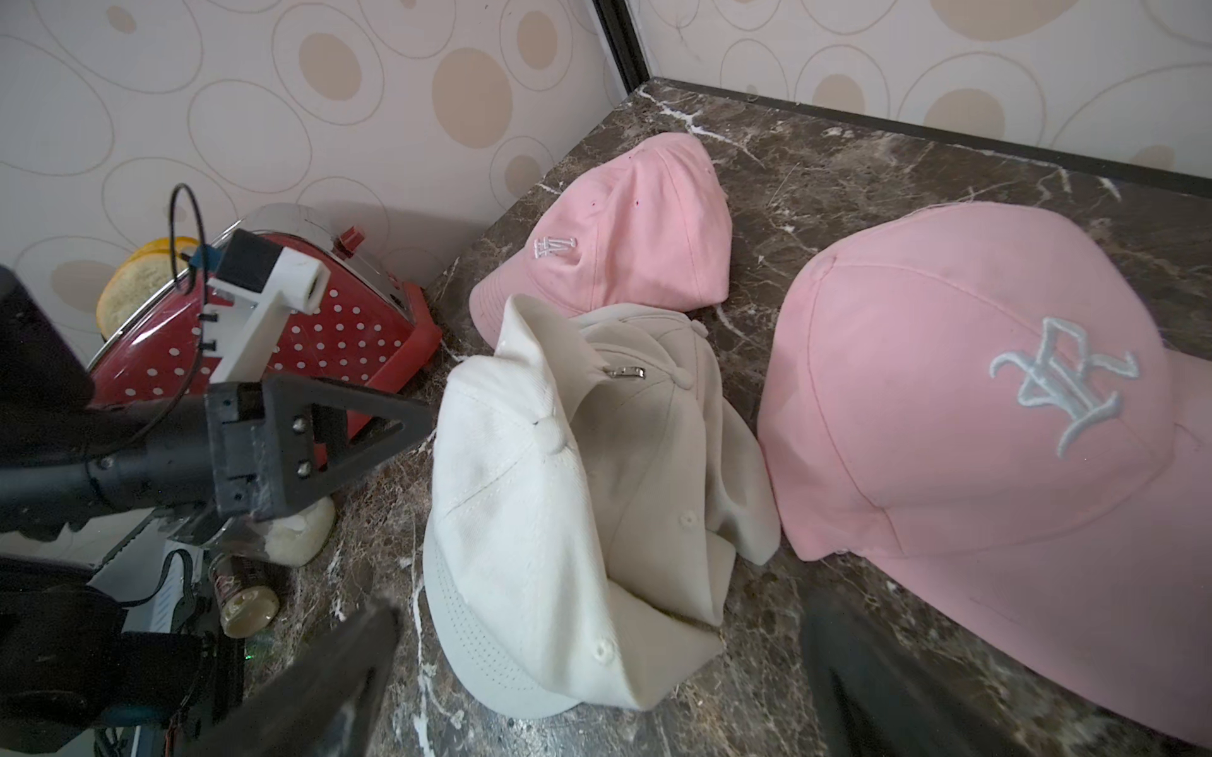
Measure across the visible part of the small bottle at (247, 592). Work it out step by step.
Real span ≈ 4.6 cm
Edges: (216, 599), (269, 588)
Span in pixels = √((269 − 216)² + (599 − 588)²) = 54 px
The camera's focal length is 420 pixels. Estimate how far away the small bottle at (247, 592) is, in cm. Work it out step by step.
Depth = focal length × real span ÷ span in pixels = 420 × 4.6 ÷ 54 = 35.8 cm
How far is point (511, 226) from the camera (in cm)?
55.0
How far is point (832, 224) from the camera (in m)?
0.332
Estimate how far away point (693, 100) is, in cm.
50.7
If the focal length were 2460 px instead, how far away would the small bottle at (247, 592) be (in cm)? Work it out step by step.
Depth = focal length × real span ÷ span in pixels = 2460 × 4.6 ÷ 54 = 209.6 cm
